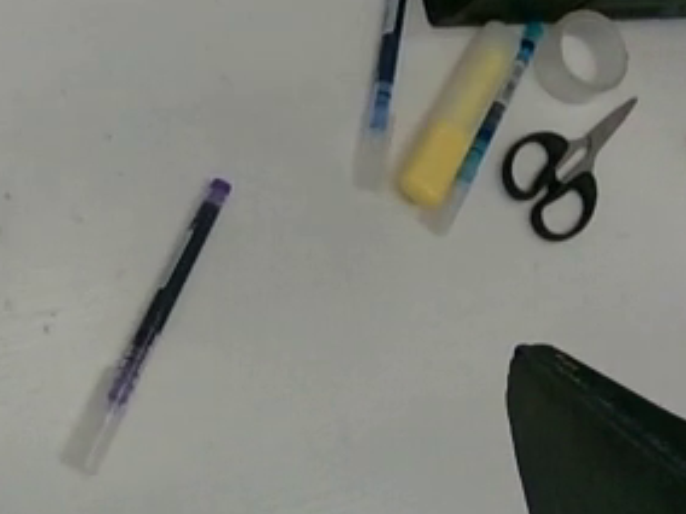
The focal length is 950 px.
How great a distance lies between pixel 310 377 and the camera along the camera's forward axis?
1.409ft

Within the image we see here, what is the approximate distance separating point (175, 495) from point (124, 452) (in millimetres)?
28

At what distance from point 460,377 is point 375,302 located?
0.186 ft

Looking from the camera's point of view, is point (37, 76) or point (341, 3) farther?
point (341, 3)

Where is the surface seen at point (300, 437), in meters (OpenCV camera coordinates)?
(-0.019, 0.081, 0.422)

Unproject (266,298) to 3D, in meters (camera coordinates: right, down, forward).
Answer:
(-0.035, 0.019, 0.428)

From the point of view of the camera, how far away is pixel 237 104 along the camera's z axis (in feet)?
1.448

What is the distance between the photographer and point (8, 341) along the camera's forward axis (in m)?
0.372

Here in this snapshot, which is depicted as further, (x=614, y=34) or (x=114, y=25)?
(x=614, y=34)

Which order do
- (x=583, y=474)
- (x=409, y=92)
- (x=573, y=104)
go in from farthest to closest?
(x=573, y=104)
(x=409, y=92)
(x=583, y=474)

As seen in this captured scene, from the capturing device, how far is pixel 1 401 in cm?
36.6

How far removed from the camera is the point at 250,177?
1.431 feet

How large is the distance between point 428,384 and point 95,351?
161 millimetres

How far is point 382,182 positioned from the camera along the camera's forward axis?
46.8 centimetres

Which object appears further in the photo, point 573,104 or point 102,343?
point 573,104

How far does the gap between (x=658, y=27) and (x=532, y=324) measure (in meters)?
0.213

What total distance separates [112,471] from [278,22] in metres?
0.226

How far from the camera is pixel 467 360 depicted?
0.469 metres

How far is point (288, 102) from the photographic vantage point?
0.453 metres

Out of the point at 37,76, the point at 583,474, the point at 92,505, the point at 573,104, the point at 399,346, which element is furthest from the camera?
the point at 573,104

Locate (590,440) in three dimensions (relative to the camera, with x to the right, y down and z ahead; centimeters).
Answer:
(2.9, 2.2, 11.6)

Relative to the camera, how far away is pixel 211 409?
405 millimetres

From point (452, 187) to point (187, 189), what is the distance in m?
0.138
